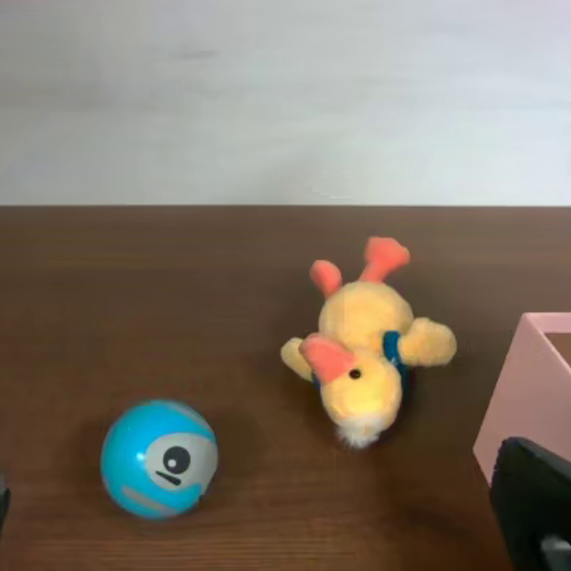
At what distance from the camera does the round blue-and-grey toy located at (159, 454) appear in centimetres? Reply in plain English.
I'd say 24.2 centimeters.
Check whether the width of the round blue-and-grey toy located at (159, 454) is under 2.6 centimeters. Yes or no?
no
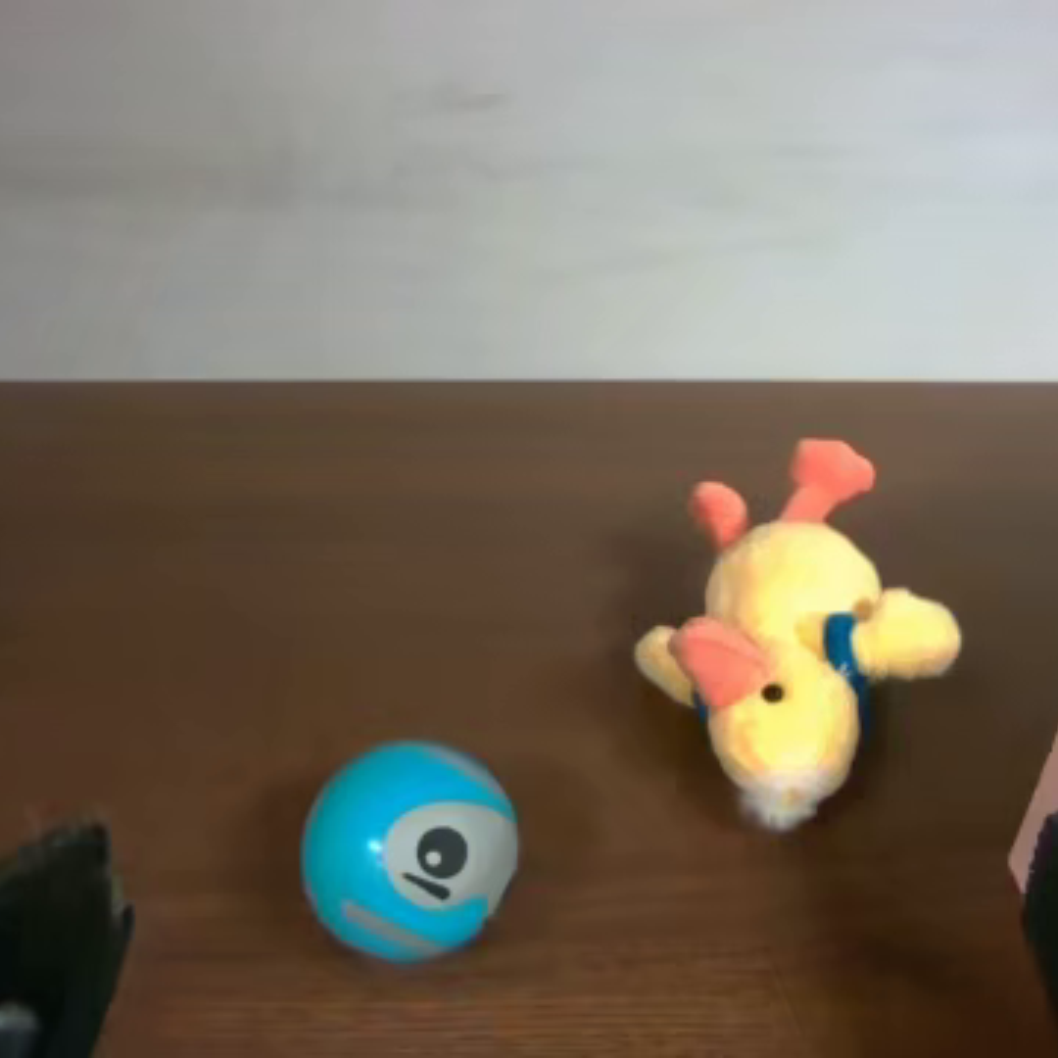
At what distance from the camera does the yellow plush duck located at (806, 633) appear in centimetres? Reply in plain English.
I'd say 32.7 centimeters.
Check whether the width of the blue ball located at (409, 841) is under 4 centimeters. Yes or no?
no
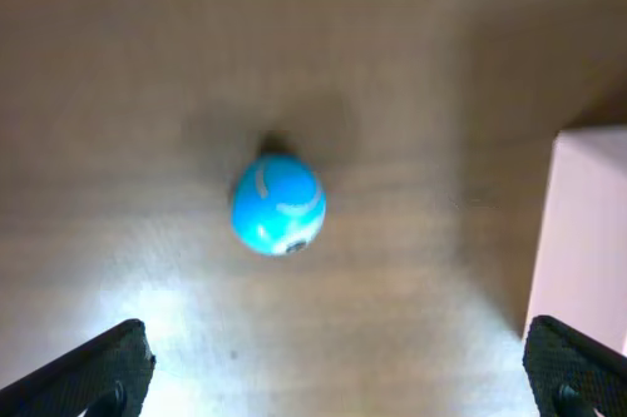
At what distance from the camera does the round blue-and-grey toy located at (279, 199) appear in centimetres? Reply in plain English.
I'd say 22.8 centimeters.
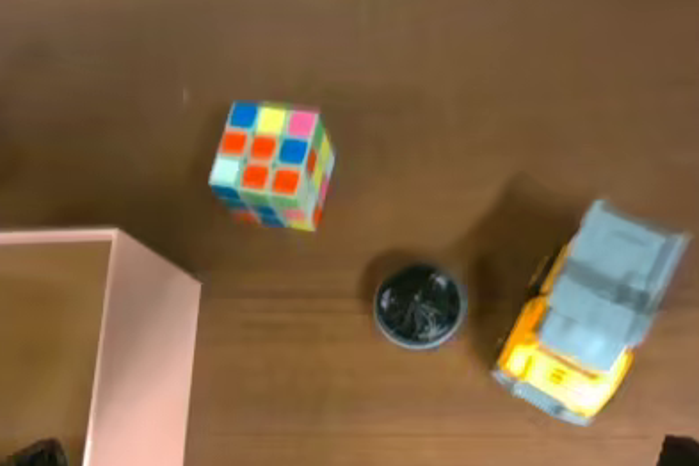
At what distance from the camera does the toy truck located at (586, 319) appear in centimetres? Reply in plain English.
I'd say 26.6 centimeters.
